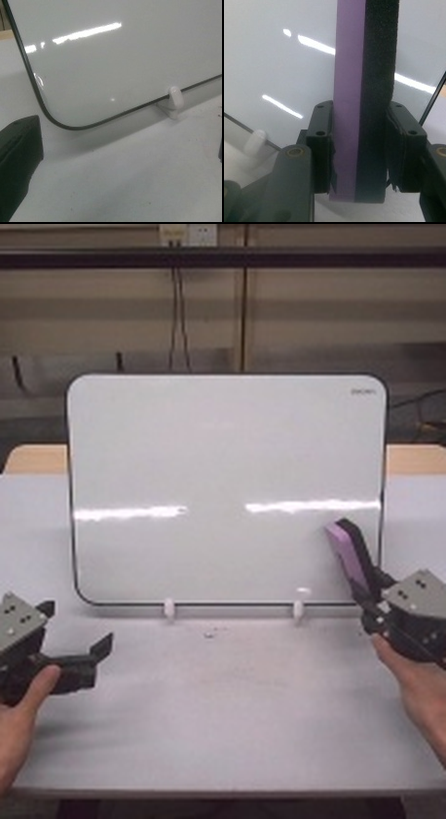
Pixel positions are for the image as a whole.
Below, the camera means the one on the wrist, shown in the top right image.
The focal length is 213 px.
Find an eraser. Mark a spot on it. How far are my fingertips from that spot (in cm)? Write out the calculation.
Where the fingertips would meet: at (356, 117), depth ≈ 11.2 cm
Eraser: at (366, 86), depth ≈ 12.0 cm
Ahead = object depth - fingertip depth = 12.0 - 11.2 = 0.8 cm
Right of the fingertips ≈ 0.6 cm
Down from the fingertips ≈ -1.7 cm
Distance = sqrt(ahead^2 + right^2 + down^2) = sqrt(0.8^2 + 0.6^2 + (-1.7)^2) = 2.0 cm
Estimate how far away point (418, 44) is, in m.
0.161
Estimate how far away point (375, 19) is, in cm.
10.5
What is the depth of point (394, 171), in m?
0.092
